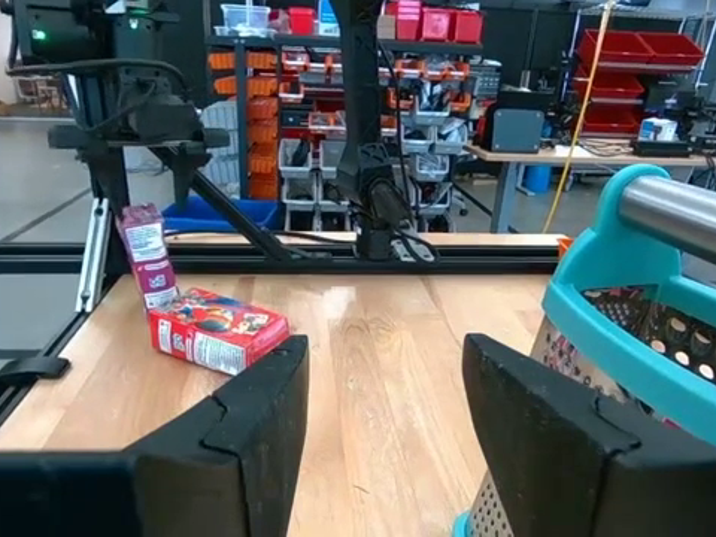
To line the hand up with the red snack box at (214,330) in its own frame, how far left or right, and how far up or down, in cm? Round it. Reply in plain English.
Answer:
Shift 13 cm left and 16 cm down.
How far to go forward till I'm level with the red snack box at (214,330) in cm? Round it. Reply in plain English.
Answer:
32 cm from the fingertips.
